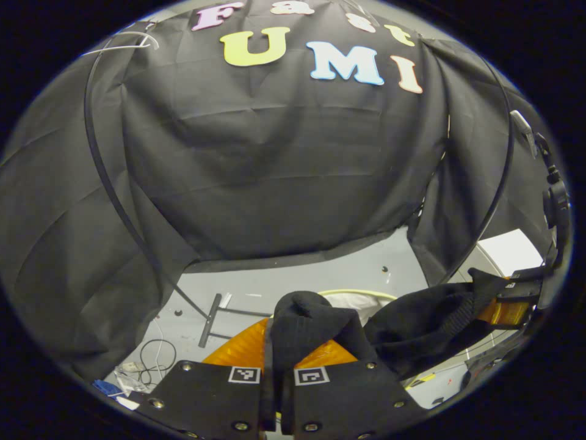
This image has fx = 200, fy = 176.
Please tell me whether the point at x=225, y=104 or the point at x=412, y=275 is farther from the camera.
point at x=412, y=275
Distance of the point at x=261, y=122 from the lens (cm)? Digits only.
66.6
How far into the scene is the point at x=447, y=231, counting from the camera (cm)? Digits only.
101.2
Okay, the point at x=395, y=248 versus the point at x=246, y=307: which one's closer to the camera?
point at x=246, y=307
